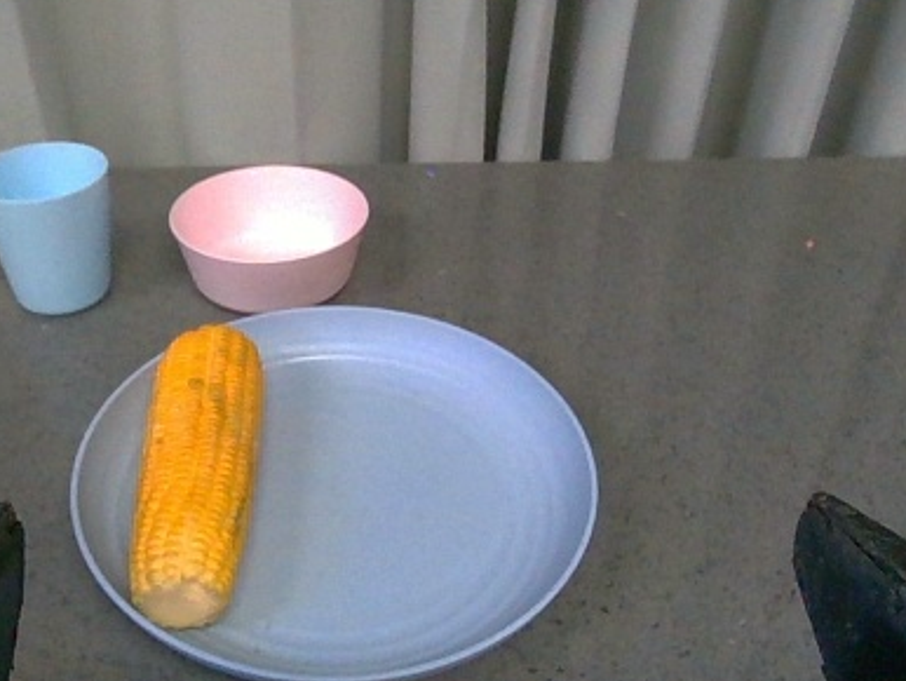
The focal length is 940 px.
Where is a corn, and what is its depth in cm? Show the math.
Position in the image: (200, 470)
Opposite edges: (139, 469), (251, 485)
Apparent size = sqrt((251 - 139)^2 + (485 - 469)^2) = 113 px
Real size ≈ 4.6 cm
Depth = focal length * real size / apparent size = 940 * 4.6 / 113 = 38.3 cm
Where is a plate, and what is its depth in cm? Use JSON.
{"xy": [447, 491], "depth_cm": 42.0}
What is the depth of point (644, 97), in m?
0.714
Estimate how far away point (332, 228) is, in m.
0.592
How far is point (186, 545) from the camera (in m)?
0.346
